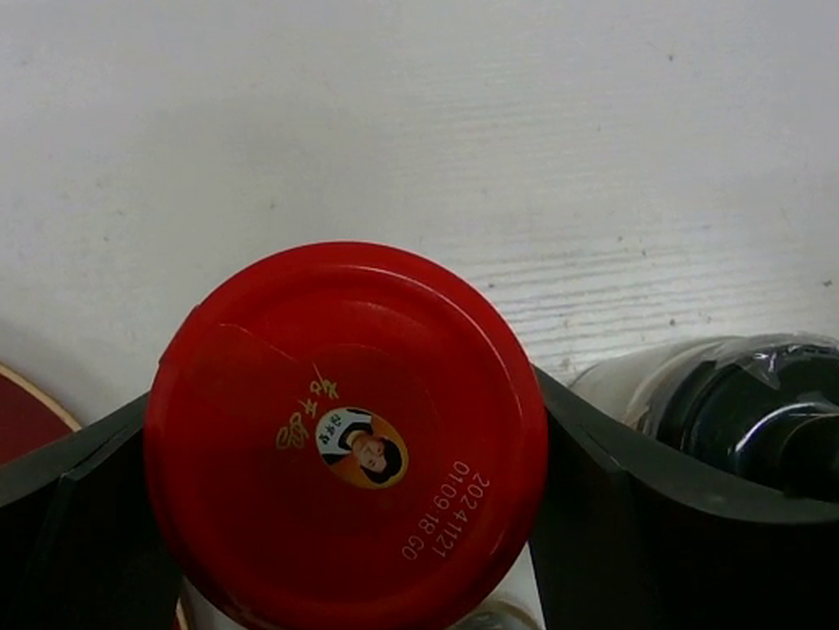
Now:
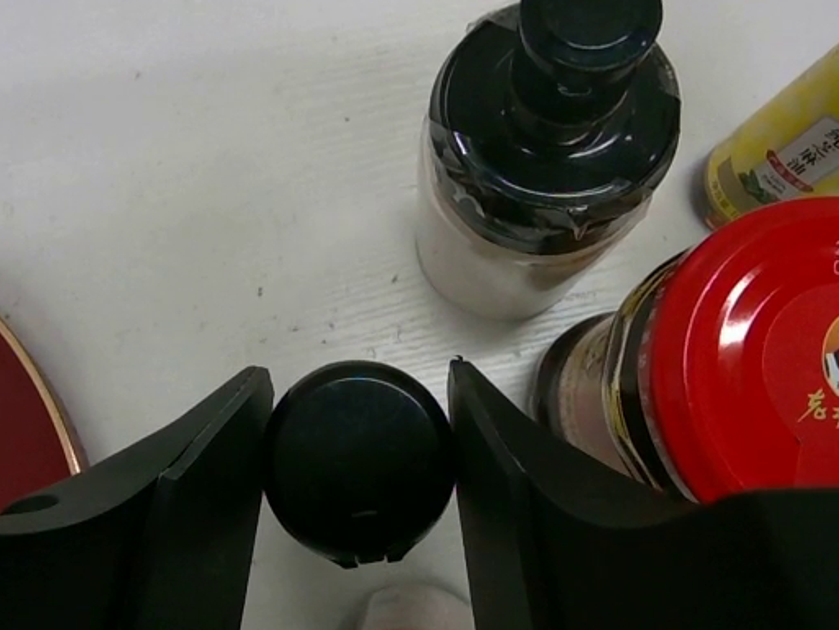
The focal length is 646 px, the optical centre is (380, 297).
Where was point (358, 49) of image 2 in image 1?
[510, 208]
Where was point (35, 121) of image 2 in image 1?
[163, 244]
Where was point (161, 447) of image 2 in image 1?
on the gripper
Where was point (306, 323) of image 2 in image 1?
hidden
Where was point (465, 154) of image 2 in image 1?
hidden
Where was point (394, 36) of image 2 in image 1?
[549, 198]
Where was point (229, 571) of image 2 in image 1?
on the gripper
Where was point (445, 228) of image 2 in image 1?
hidden
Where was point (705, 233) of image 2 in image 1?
out of view
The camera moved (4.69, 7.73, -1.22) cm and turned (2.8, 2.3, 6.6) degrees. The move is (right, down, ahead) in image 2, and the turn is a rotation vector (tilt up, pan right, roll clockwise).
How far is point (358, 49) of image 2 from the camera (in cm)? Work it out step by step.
Match in image 1: (510, 208)
Lens distortion: small
With the camera's turn undone = (510, 208) rotated by (-2.8, -2.3, -6.6) degrees = (473, 228)
Parallax in y = 228 - 49 = 179 px
Pixels from centre = 228 - 297 = -69 px
Depth = (focal length * move down - pixels from centre * move ahead) / parallax = (646 * 7.73 - (-69) * (-1.22)) / 179 = (4993.58 - 84.18) / 179 = 4909.4 / 179 = 27.4 cm
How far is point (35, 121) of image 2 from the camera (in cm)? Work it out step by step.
Match in image 1: (163, 244)
Lens distortion: small
With the camera's turn undone = (163, 244) rotated by (-2.8, -2.3, -6.6) degrees = (131, 302)
Parallax in y = 302 - 121 = 181 px
Pixels from centre = 302 - 297 = 5 px
Depth = (focal length * move down - pixels from centre * move ahead) / parallax = (646 * 7.73 - 5 * (-1.22)) / 181 = (4993.58 - (-6.1)) / 181 = 4999.68 / 181 = 27.6 cm
